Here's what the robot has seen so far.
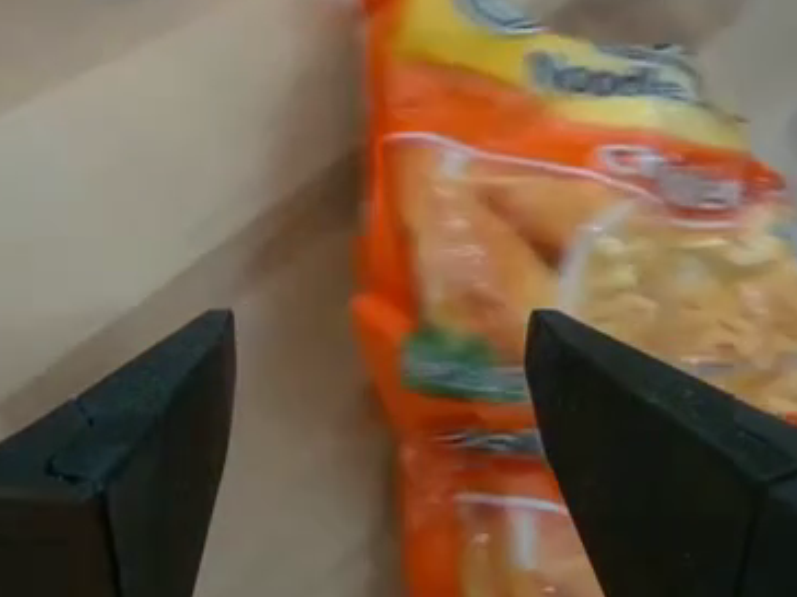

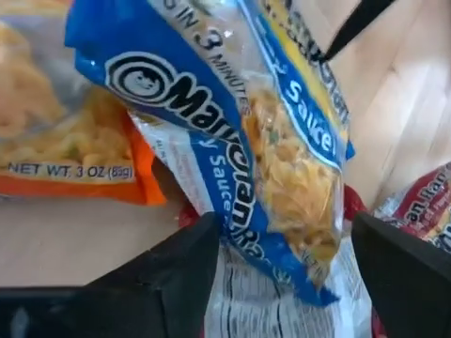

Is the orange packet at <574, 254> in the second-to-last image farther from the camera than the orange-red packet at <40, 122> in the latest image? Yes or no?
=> Yes.
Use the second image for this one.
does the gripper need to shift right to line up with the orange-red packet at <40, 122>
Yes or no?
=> No.
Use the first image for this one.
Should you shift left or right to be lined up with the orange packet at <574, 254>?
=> Right.
